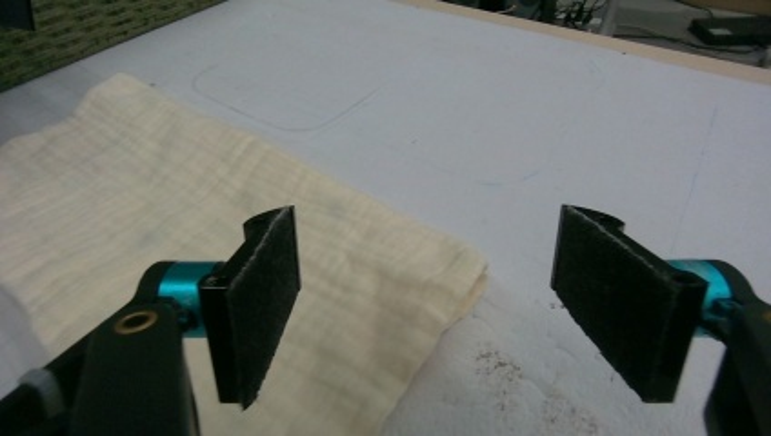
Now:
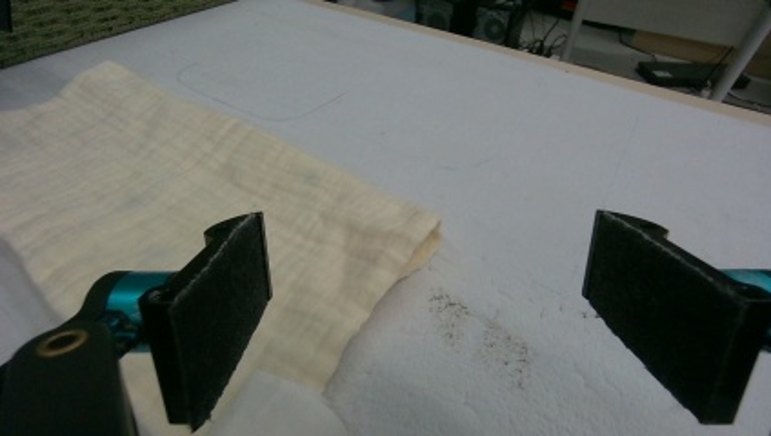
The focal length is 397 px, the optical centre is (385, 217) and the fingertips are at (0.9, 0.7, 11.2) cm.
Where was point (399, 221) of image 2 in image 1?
[438, 267]
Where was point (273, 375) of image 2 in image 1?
out of view
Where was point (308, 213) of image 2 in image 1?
[333, 253]
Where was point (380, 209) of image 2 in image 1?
[416, 250]
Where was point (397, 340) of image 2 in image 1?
[439, 413]
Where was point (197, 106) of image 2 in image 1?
[211, 121]
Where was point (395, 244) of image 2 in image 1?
[434, 297]
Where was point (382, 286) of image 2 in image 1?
[421, 351]
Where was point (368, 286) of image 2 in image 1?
[404, 350]
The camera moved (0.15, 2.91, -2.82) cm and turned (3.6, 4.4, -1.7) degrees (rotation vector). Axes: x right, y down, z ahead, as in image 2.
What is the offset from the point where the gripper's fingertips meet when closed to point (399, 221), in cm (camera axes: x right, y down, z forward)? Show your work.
Same point in image 1: (438, 267)
Lens distortion: small
Without the rotation = (438, 267) rotated by (-3.6, -4.4, 1.7) degrees = (406, 293)
Parallax in y = 293 - 221 = 72 px
Pixels from centre = 293 - 217 = 76 px
Depth = (focal length * move down - pixels from centre * move ahead) / parallax = (397 * 2.91 - 76 * (-2.82)) / 72 = (1155.27 - (-214.32)) / 72 = 1369.59 / 72 = 19.0 cm
Right of the camera = (x - centre x) * depth / focal length = (399 - 385) * 19.0 / 397 = 0.7 cm
Down from the camera = (y - centre y) * depth / focal length = (221 - 217) * 19.0 / 397 = 0.2 cm
Offset = (right, down, depth) - fingertips = (0.7, 0.2, 19.0) - (0.9, 0.7, 11.2) = (-0.2, -0.5, 7.8) cm
Between the fingers? no
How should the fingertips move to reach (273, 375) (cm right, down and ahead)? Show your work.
Same point in image 1: out of view, so can't triangulate
Estimated depth ~ 15.2 cm
Right of the camera = (x - centre x) * depth / focal length = (273 - 385) * 15.2 / 397 = -4.3 cm
Down from the camera = (y - centre y) * depth / focal length = (375 - 217) * 15.2 / 397 = 6.0 cm
Offset = (right, down, depth) - fingertips = (-4.3, 6.0, 15.2) - (0.9, 0.7, 11.2) = (-5.2, 5.3, 4.0) cm
Between the fingers? no
